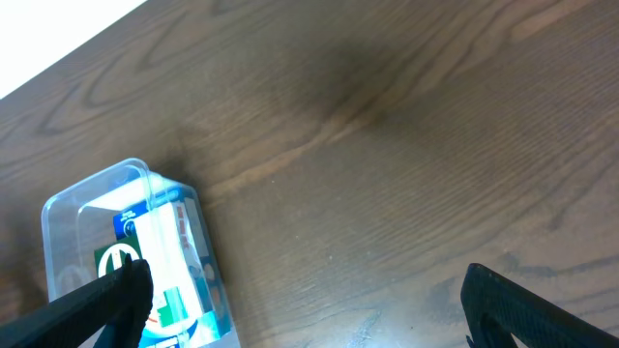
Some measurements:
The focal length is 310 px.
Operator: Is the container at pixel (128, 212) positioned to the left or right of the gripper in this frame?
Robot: Left
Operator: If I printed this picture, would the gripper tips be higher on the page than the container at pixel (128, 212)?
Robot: No
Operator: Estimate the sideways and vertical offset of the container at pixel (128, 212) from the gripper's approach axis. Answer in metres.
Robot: 0.21 m left, 0.12 m down
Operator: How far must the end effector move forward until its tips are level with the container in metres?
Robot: ~0.24 m
